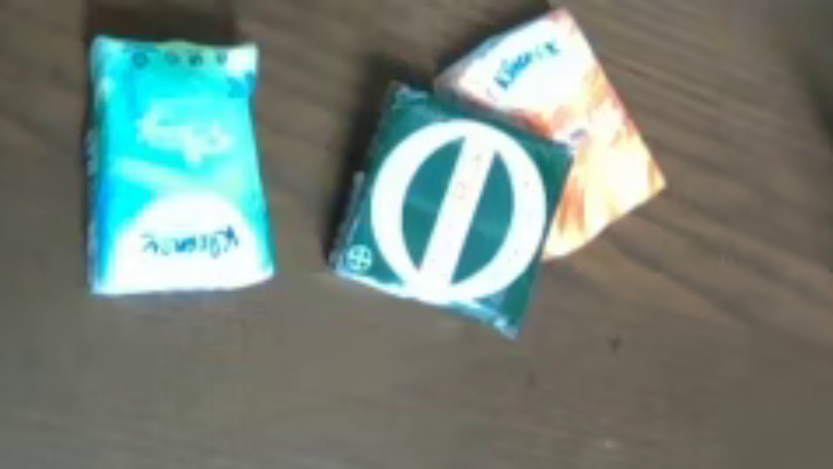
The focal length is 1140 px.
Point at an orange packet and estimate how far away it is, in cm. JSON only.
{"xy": [530, 78], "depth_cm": 38.9}
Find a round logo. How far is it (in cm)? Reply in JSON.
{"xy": [491, 155], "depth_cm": 36.0}
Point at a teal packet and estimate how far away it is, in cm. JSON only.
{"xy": [173, 166], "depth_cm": 33.1}
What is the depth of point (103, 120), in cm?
33.2
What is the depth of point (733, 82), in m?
0.455
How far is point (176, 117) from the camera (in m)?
0.334
